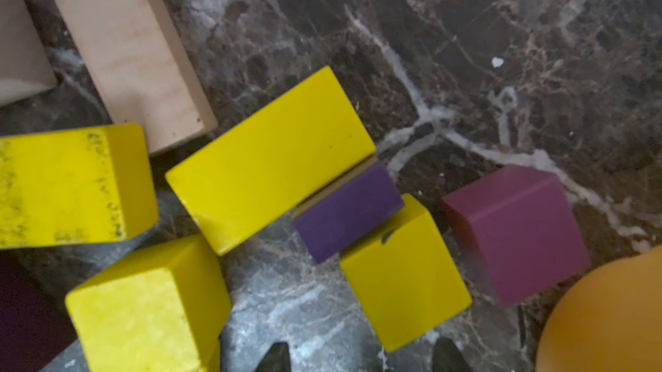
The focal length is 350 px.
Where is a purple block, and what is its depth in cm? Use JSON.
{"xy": [347, 211], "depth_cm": 10.0}
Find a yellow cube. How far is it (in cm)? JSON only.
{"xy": [403, 276], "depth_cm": 10.3}
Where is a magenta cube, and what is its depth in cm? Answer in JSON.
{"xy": [516, 233], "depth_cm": 10.4}
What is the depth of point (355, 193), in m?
0.10
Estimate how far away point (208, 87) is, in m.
0.12
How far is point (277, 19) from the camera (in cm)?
12.1
